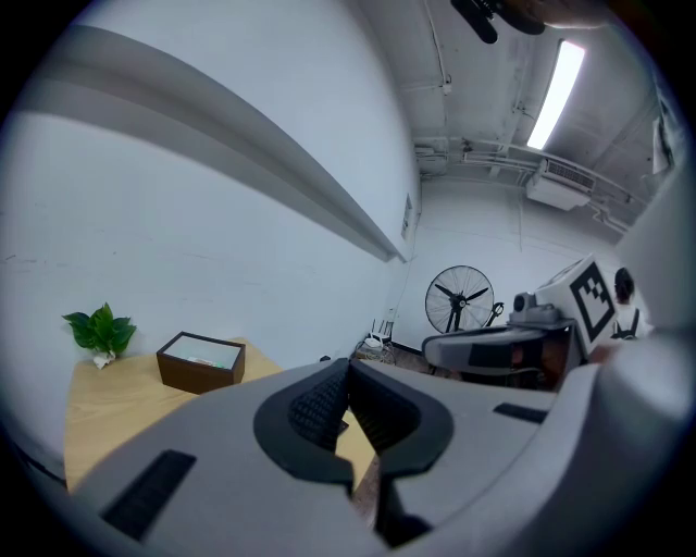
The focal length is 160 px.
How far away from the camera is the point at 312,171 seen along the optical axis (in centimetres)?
64.4

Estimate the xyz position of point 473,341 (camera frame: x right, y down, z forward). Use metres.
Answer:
(0.105, 0.053, 0.114)

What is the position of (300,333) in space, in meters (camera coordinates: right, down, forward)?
(-0.296, 0.336, 0.955)

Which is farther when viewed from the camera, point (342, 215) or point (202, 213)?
point (342, 215)

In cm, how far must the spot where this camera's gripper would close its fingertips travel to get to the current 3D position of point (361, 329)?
185.3

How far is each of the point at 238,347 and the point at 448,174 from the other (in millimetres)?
3553

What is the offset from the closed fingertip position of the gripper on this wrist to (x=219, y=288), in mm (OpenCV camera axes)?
(-478, -16, 394)

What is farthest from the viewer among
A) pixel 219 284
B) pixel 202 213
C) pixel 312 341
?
pixel 312 341

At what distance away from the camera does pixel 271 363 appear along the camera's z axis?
0.506 metres

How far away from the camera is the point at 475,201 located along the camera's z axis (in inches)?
89.87

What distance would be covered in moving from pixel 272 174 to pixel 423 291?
258.0 cm

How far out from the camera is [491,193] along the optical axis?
2149 millimetres

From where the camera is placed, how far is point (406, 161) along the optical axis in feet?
5.588

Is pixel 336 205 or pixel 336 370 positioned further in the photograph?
pixel 336 205

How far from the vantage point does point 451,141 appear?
5.608ft

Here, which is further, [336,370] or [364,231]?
[364,231]

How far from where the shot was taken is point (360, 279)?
1.557m

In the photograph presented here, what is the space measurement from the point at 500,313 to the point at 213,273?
281.3 centimetres

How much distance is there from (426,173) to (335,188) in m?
2.724

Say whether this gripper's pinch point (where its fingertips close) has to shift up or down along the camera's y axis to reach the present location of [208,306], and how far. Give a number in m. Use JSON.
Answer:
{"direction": "down", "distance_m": 0.045}

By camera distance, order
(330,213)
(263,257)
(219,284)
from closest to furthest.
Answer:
1. (219,284)
2. (263,257)
3. (330,213)

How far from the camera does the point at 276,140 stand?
453 mm

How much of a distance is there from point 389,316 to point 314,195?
7.546 feet

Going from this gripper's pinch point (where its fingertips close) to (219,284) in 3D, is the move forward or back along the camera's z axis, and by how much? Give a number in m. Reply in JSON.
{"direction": "forward", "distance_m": 0.393}

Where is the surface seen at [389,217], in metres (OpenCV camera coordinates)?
(0.383, -0.580, 1.467)

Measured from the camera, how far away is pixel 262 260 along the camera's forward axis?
2.131ft

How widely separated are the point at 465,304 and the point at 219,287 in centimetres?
210.1
